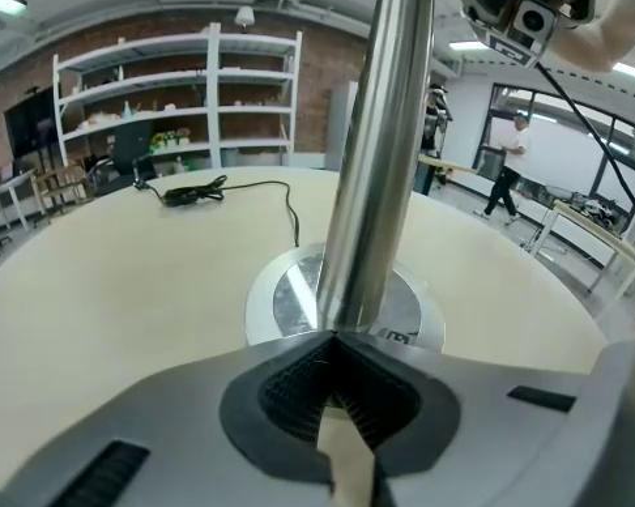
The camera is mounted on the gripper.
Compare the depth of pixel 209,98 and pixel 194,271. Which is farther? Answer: Pixel 209,98.
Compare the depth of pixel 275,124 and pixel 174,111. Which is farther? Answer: Pixel 275,124.
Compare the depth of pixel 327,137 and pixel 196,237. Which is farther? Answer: Pixel 327,137.
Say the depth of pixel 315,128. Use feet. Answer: Roughly 9.6 feet.
